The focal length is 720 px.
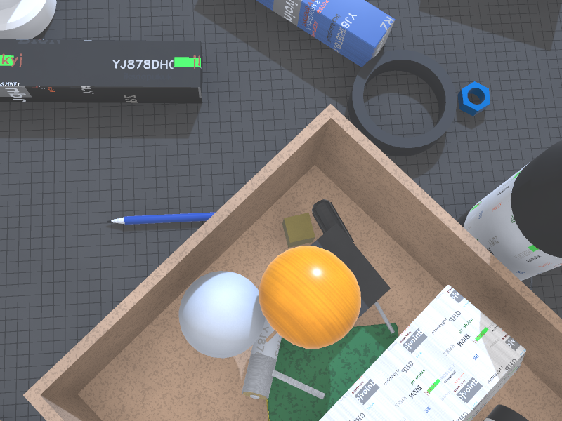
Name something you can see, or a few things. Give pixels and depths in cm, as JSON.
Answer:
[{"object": "nut", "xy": [477, 91], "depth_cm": 68.0}, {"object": "pen", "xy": [164, 218], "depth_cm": 63.2}, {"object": "block", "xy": [298, 229], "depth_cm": 61.8}, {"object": "battery", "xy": [262, 364], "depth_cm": 55.4}]

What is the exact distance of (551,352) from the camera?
0.557 m

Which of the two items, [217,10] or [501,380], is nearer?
[501,380]

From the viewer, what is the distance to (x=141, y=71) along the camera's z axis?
634mm

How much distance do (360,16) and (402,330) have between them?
28.1 cm

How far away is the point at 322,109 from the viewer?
67.3 cm

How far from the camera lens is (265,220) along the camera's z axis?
2.105ft

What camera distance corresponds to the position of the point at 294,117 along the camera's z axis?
2.198 ft

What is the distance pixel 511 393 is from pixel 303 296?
0.240 meters

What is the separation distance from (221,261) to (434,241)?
0.605 ft

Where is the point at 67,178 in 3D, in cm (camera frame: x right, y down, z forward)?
(-19.1, -2.8, 64.3)

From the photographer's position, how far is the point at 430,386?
51.1 cm

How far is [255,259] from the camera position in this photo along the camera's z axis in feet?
2.075

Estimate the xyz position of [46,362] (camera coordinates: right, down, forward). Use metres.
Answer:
(-0.196, 0.127, 0.604)

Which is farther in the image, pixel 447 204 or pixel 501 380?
pixel 447 204

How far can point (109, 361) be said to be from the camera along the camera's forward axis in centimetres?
59.8

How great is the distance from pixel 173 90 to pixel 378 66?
188mm

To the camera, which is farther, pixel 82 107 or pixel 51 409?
pixel 82 107
